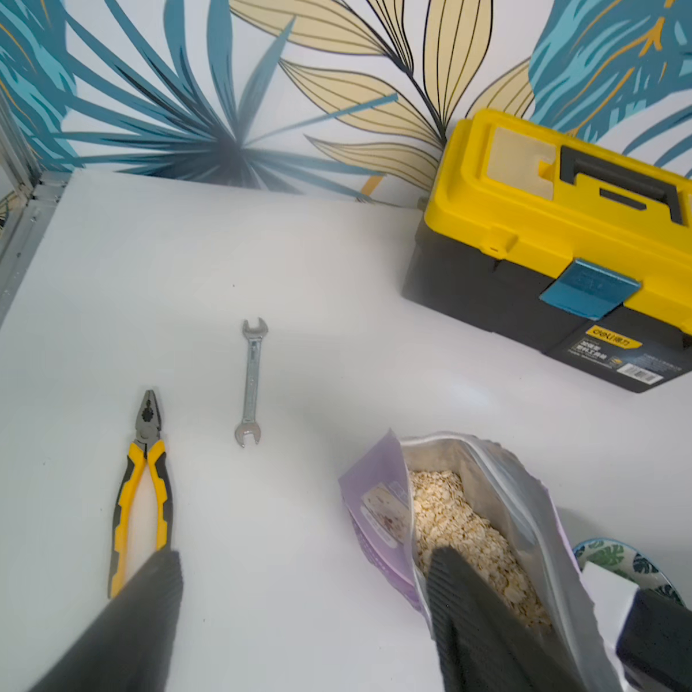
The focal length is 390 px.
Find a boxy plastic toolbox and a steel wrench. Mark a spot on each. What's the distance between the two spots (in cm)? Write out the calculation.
Boxy plastic toolbox: at (578, 251), depth ≈ 37.7 cm
Steel wrench: at (247, 426), depth ≈ 41.4 cm
Difference across the image ≈ 36.7 cm
Depth difference = 41.4 - 37.7 = 3.7 cm
Total distance = √(difference across the image² + depth difference²) = √(36.7² + 3.7²) = 36.9 cm
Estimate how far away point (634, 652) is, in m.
0.152
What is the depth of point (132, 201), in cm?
55.4
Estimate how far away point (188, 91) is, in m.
0.496
